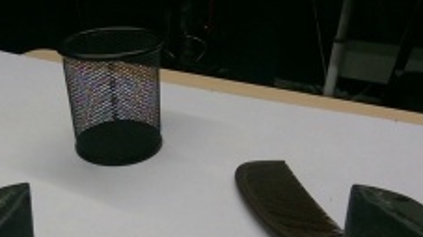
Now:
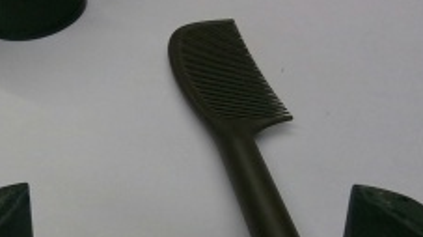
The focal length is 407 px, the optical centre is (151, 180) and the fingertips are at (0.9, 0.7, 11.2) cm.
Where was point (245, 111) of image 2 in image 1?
[307, 226]
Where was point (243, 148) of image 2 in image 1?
out of view
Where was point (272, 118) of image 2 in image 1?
[331, 233]
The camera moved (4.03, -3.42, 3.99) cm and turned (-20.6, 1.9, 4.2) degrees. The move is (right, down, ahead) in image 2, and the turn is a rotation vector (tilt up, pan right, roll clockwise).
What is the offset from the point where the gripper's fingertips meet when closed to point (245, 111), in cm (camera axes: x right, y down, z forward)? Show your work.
In image 1: (307, 226)
Lens distortion: small
Corrected for the turn = (307, 226) rotated by (20.6, -1.9, -4.2) degrees = (293, 66)
Disparity in x = 293 − 245 = 48 px
Pixels from centre = 293 − 151 = 142 px
Depth = (focal length × move right − pixels from centre × move ahead) ÷ disparity = (407 × 4.03 − 142 × 3.99) ÷ 48 = (1640.21 − 566.58) ÷ 48 = 1073.63 ÷ 48 = 22.4 cm
Right of the camera = (x − centre x) × depth ÷ focal length = (245 − 151) × 22.4 ÷ 407 = 5.2 cm
Down from the camera = (y − centre y) × depth ÷ focal length = (111 − 180) × 22.4 ÷ 407 = -3.8 cm
From the fingertips = (right, down, depth) − fingertips = (5.2, -3.8, 22.4) − (0.9, 0.7, 11.2) = (4.3, -4.5, 11.2) cm
Between the fingers? no
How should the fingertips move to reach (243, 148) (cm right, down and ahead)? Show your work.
In image 1: out of view, so can't triangulate
Depth ≈ 19.6 cm
Right of the camera = (x − centre x) × depth ÷ focal length = (243 − 151) × 19.6 ÷ 407 = 4.4 cm
Down from the camera = (y − centre y) × depth ÷ focal length = (148 − 180) × 19.6 ÷ 407 = -1.5 cm
From the fingertips = (right, down, depth) − fingertips = (4.4, -1.5, 19.6) − (0.9, 0.7, 11.2) = (3.5, -2.2, 8.4) cm
Between the fingers? no
